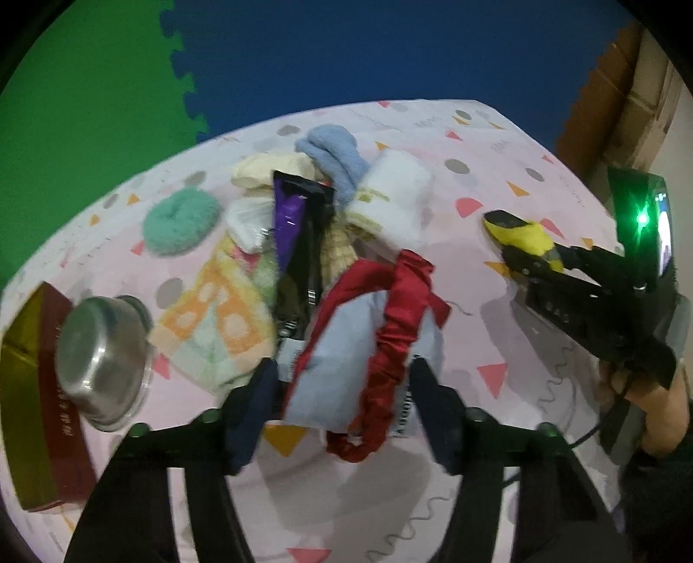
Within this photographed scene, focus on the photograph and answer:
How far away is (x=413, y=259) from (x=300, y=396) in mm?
88

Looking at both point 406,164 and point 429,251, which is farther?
point 429,251

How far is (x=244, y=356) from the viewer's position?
5.70 inches

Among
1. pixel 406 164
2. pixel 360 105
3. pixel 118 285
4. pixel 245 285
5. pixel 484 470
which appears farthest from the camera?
pixel 360 105

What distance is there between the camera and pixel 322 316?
12.8cm

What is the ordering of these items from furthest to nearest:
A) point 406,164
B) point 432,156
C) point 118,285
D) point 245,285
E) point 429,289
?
point 432,156 > point 118,285 > point 406,164 > point 245,285 > point 429,289

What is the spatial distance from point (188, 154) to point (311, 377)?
1.225ft

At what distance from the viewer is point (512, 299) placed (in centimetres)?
18.9

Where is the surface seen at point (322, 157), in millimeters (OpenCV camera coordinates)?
(-20, -122, 216)

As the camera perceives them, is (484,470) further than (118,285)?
No

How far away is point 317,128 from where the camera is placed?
215 millimetres

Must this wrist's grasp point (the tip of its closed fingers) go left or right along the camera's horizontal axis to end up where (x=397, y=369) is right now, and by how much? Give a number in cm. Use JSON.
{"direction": "right", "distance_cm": 2.7}

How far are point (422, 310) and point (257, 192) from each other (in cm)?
16.0

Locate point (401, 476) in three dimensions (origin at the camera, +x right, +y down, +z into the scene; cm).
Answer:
(3.4, 10.9, 13.1)

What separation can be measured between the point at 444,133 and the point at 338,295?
33.1 centimetres

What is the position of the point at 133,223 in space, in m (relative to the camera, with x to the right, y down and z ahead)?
(-0.257, -0.086, 0.241)

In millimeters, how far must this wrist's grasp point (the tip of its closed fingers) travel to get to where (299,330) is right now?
31

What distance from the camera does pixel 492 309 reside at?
0.609ft

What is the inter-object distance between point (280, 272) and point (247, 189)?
9.5 cm

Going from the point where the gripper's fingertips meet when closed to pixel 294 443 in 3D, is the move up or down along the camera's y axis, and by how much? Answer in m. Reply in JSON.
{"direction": "down", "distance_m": 0.056}

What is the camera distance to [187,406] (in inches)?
5.94

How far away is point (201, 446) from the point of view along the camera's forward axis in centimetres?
6.0

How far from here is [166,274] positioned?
20.4 centimetres

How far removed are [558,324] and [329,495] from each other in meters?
0.177

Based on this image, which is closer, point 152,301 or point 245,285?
point 245,285

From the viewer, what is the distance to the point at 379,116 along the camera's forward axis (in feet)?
1.095

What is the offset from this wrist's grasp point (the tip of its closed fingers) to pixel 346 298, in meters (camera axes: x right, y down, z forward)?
(0.001, -0.033, 0.001)
